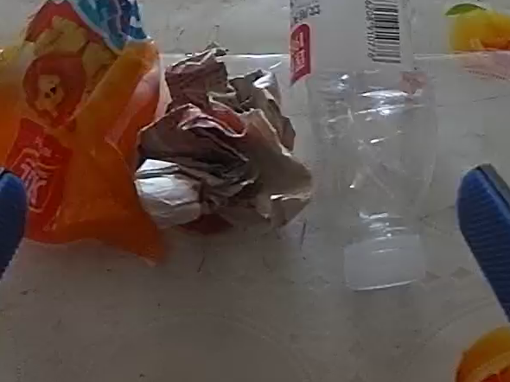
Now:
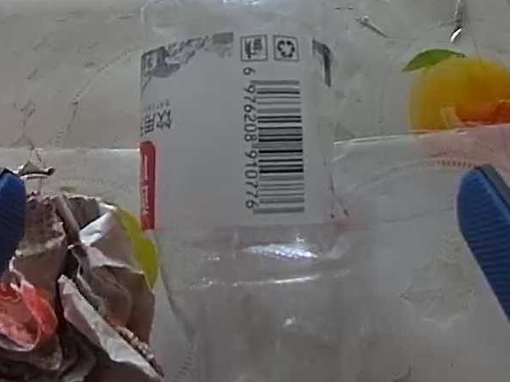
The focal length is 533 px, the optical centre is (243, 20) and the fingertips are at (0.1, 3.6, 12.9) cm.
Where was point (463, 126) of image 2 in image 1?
[486, 51]
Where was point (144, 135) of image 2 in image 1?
[299, 21]
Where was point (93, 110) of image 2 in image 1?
[231, 31]
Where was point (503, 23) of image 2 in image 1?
out of view
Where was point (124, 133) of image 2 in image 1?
[255, 44]
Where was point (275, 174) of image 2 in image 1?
[384, 40]
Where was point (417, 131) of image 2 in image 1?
[456, 52]
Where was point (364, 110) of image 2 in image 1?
[420, 37]
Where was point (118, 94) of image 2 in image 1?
[250, 21]
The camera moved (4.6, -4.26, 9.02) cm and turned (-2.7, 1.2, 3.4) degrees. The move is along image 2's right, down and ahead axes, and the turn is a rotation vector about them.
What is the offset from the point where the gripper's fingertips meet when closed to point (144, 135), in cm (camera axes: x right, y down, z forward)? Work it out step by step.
Match in image 1: (299, 21)
Lens distortion: small
Corrected for the turn = (299, 21) rotated by (2.7, -1.2, -3.4) degrees = (287, -7)
Shift in x = 287 - 144 = 143 px
Pixels from centre = 287 - 243 = 44 px
Depth = (focal length * move right - pixels from centre * move ahead) / shift = (533 * 4.6 - 44 * 9.02) / 143 = (2451.8 - 396.88) / 143 = 2054.92 / 143 = 14.4 cm
Right of the camera = (x - centre x) * depth / focal length = (144 - 243) * 14.4 / 533 = -2.7 cm
Down from the camera = (y - centre y) * depth / focal length = (135 - 20) * 14.4 / 533 = 3.1 cm
From the fingertips = (right, down, depth) - fingertips = (-2.7, 3.1, 14.4) - (0.1, 3.6, 12.9) = (-2.8, -0.5, 1.5) cm
Between the fingers? maybe
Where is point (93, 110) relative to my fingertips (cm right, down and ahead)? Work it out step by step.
Match in image 1: (231, 31)
Lens distortion: small
Corrected for the turn = (231, 31) rotated by (2.7, -1.2, -3.4) degrees = (220, 7)
Shift in x = 220 - 93 = 127 px
Pixels from centre = 220 - 243 = -23 px
Depth = (focal length * move right - pixels from centre * move ahead) / shift = (533 * 4.6 - (-23) * 9.02) / 127 = (2451.8 - (-207.46)) / 127 = 2659.26 / 127 = 20.9 cm
Right of the camera ~ -6.1 cm
Down from the camera ~ 3.7 cm
From the fingertips = (right, down, depth) - fingertips = (-6.1, 3.7, 20.9) - (0.1, 3.6, 12.9) = (-6.2, 0.1, 8.0) cm
Between the fingers? no
